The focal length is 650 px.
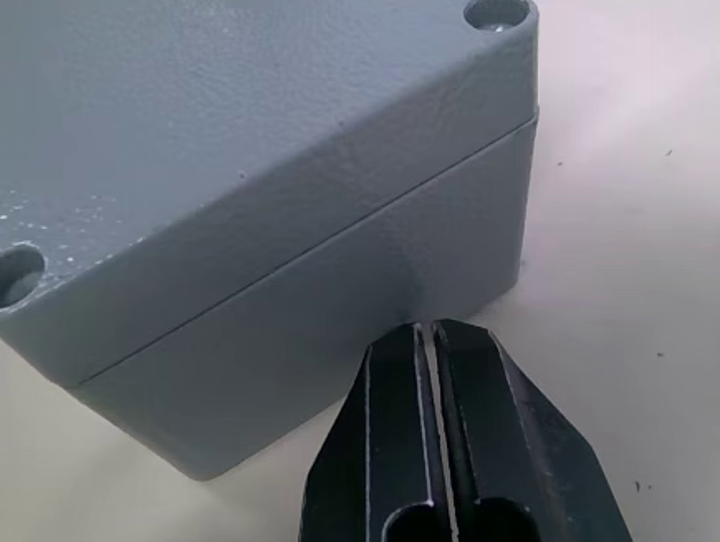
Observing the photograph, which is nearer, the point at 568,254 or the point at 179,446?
the point at 179,446

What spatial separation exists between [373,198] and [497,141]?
1.8 centimetres

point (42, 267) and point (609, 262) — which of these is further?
point (609, 262)

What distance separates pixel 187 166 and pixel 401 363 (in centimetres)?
3.7

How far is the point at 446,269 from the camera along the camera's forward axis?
0.10m

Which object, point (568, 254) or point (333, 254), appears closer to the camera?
point (333, 254)

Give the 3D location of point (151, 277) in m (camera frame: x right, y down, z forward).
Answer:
(-0.022, 0.001, 0.068)

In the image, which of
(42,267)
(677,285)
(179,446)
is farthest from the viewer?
(677,285)

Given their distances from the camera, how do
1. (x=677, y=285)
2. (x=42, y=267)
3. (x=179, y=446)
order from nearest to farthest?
(x=42, y=267), (x=179, y=446), (x=677, y=285)

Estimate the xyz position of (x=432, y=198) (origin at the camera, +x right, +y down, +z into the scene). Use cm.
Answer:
(0.9, -0.9, 8.2)

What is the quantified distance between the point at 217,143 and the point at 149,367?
0.03m

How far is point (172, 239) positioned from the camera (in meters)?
0.07

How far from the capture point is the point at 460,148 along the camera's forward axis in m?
0.08

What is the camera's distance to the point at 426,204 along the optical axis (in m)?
0.08

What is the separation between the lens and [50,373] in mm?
71

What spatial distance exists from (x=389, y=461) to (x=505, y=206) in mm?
42

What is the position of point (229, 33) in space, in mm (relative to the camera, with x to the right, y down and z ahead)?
(-16, -28, 79)

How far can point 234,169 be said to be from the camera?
2.62 inches

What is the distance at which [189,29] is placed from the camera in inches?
3.18

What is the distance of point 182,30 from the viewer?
8.1 centimetres

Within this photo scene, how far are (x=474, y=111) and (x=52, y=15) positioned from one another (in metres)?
0.06

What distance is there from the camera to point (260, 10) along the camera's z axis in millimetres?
79
